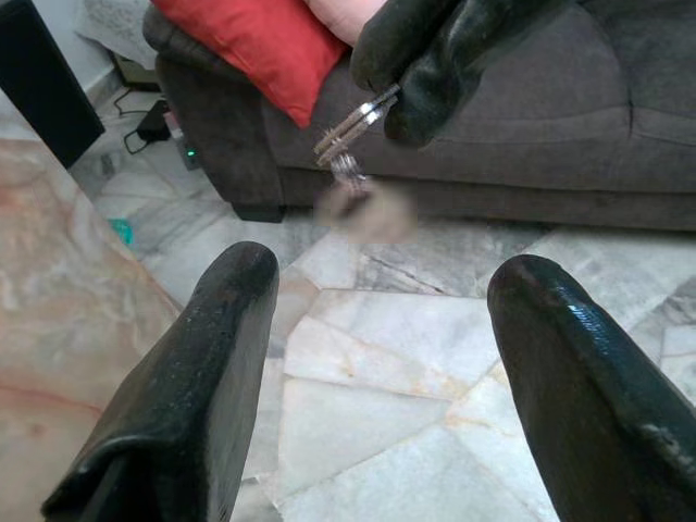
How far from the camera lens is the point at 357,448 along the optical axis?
0.781 metres

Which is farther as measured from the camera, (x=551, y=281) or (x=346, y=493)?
(x=346, y=493)

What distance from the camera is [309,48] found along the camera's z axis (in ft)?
2.438

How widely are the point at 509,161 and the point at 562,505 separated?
84.9 cm

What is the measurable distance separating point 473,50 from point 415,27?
1.5 cm

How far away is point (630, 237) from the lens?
1006 mm

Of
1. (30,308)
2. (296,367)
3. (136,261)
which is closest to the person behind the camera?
(30,308)

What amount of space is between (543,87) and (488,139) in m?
0.132

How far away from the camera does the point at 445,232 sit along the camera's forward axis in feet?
3.488

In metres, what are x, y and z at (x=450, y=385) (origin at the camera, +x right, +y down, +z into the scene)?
(0.198, 0.230, 0.835)

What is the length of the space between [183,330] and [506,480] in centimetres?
80.4

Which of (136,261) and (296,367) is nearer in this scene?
(136,261)

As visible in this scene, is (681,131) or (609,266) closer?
(681,131)

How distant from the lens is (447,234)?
105.8 centimetres

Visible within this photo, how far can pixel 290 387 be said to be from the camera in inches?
33.72

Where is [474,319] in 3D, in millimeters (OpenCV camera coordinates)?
(267, 113, 914)

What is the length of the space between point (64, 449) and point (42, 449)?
21mm

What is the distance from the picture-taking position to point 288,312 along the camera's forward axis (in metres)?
0.958

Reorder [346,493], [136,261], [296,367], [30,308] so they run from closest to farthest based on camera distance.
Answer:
[30,308] → [136,261] → [346,493] → [296,367]

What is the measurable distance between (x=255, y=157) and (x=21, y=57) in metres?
0.476

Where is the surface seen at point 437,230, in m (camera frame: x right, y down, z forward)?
(0.221, -0.086, 1.069)

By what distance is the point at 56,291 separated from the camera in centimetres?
34.9

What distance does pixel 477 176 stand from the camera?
2.871 feet
